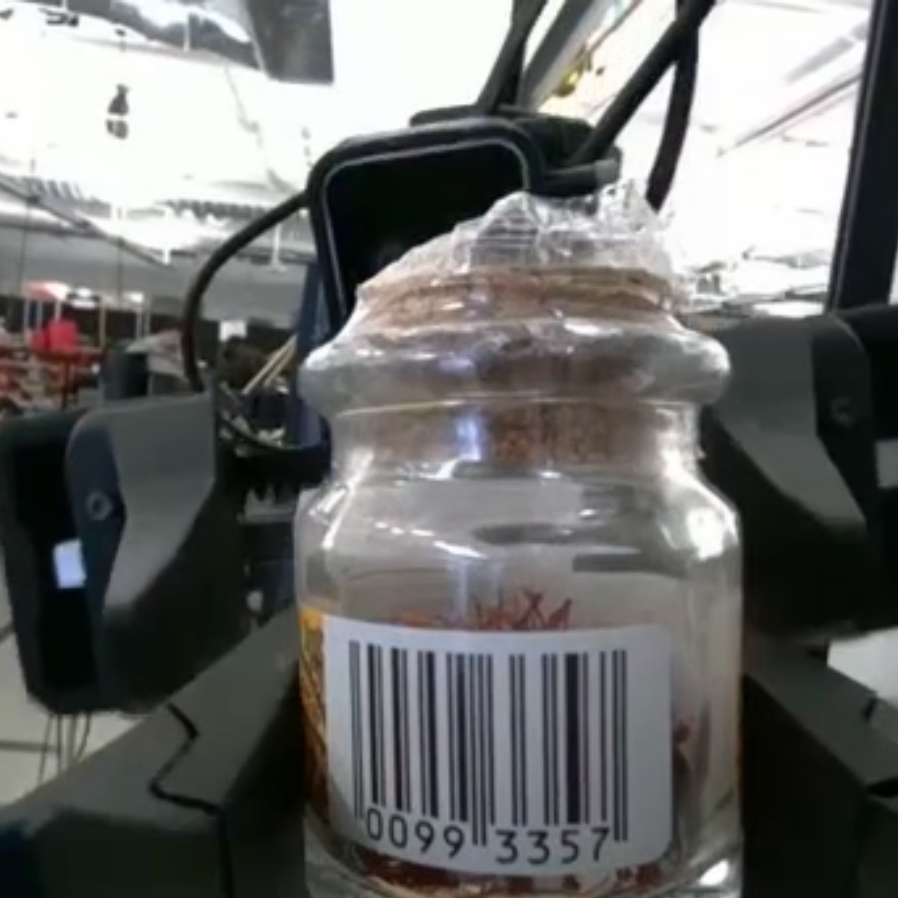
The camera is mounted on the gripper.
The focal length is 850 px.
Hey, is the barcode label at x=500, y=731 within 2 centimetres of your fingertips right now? No
